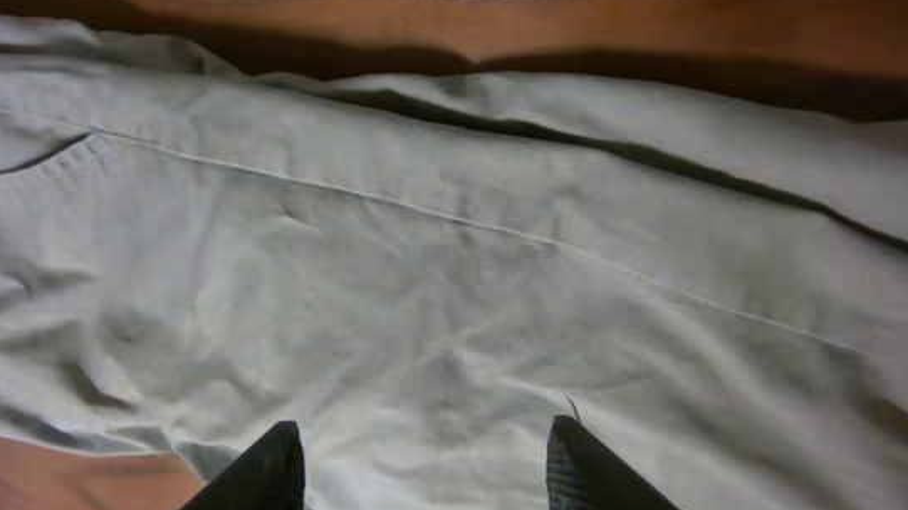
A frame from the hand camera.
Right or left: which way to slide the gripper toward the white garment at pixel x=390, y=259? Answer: left
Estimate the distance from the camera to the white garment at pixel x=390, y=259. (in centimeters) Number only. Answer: 20.1
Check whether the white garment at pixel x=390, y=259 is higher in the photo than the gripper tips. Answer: yes
